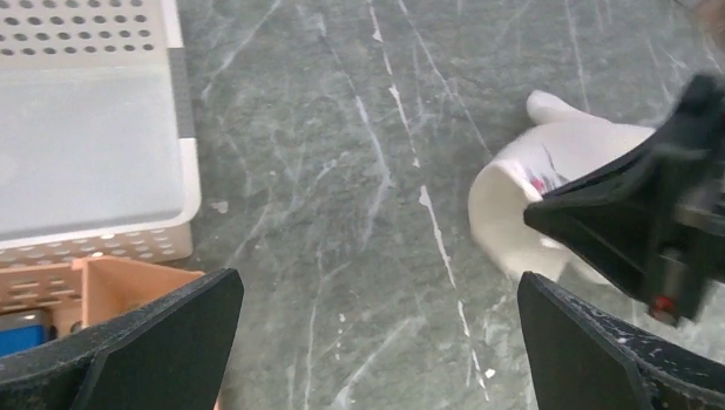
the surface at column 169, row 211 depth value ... 42 cm
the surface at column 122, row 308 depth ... 36 cm
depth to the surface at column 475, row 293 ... 43 cm
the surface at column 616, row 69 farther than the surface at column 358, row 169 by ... 12 cm
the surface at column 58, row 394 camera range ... 7 cm
